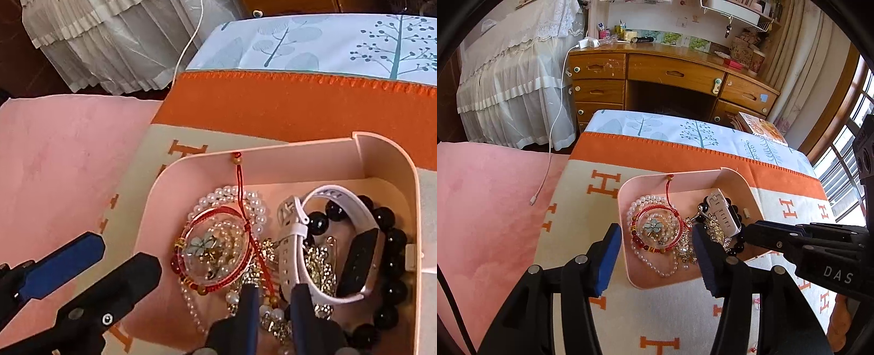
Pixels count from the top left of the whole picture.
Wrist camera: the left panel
### Is distance camera to the pink tray at (394,157) smaller than 0.2 m? Reply YES or NO.
YES.

### What's the camera depth reading for point (285,241), in meters?
0.164

### Depth check: which is nearer the camera, the flower brooch at (203,245) or the tree-print cloth at (378,46)?
flower brooch

### Guess how far point (392,133) is from the lens. Use meters.
0.207

